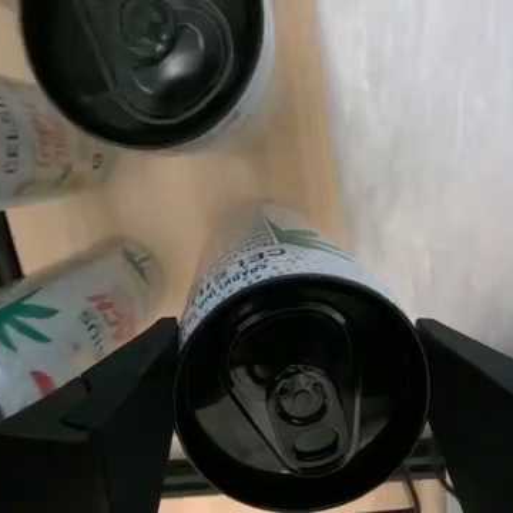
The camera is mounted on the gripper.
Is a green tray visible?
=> No.
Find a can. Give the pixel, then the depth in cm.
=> (298, 374), 8.8 cm
